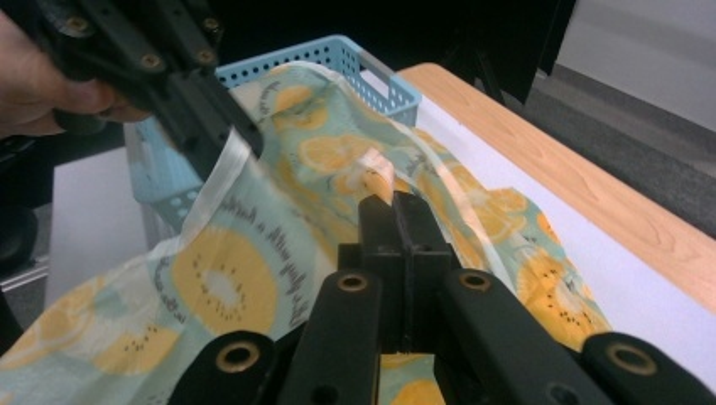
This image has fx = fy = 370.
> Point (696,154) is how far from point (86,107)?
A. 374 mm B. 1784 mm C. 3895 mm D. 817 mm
B.
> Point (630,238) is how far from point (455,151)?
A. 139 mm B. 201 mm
B.
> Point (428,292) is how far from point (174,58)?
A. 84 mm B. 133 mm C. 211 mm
B.
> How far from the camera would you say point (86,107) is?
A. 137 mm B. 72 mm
A.
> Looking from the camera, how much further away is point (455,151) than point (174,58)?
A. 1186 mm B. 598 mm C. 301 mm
C.
